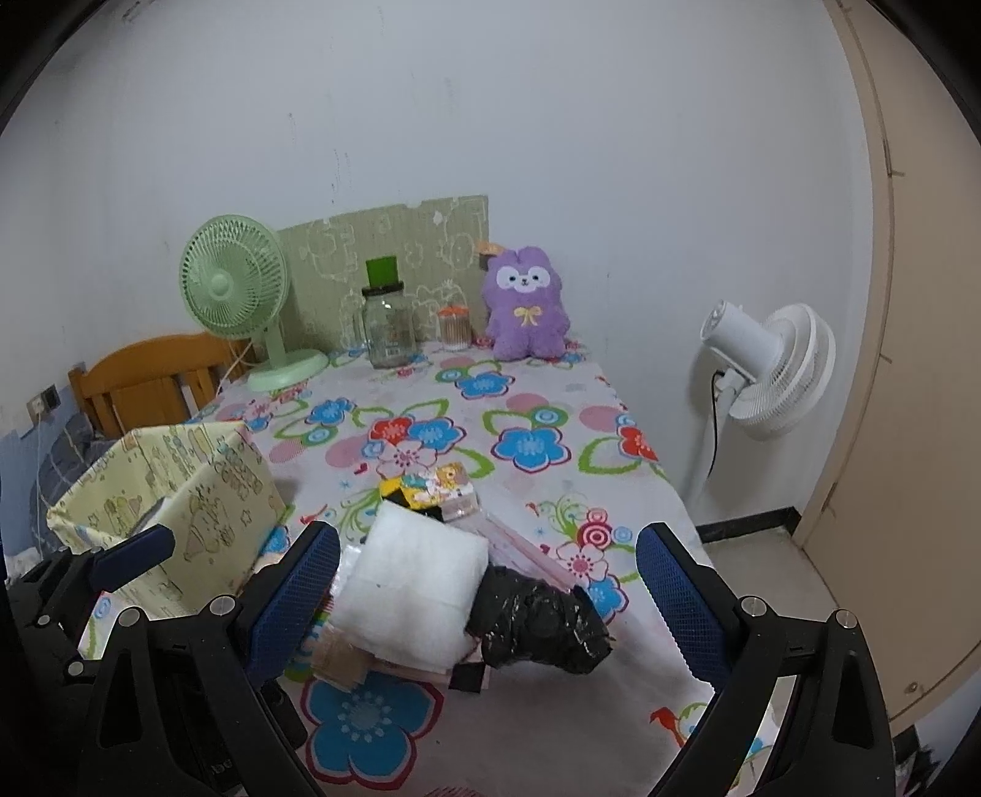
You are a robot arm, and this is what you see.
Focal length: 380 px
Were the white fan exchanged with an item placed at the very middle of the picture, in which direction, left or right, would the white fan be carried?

Left

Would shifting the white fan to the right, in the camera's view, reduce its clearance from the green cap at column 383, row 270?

No

